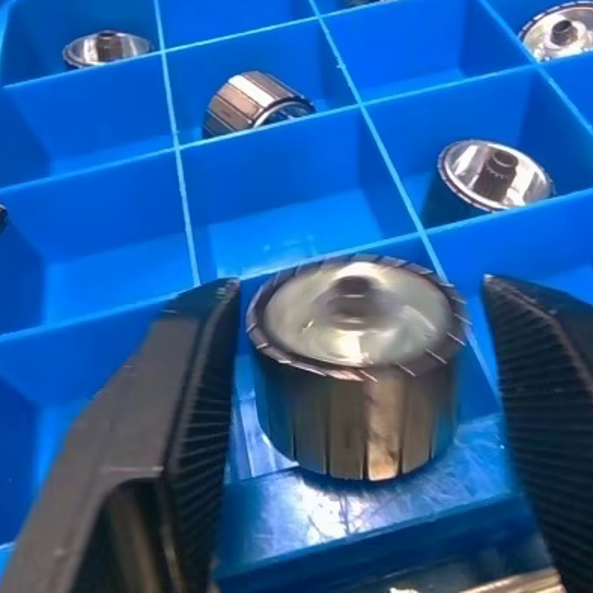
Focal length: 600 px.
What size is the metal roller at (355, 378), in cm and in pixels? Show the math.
Physical span: about 3.7 cm
Endpoints: (355, 256), (355, 479)
Span in pixels = 479 - 256 = 223 px
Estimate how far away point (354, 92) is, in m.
0.18
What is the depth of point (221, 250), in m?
0.18
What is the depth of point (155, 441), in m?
0.06
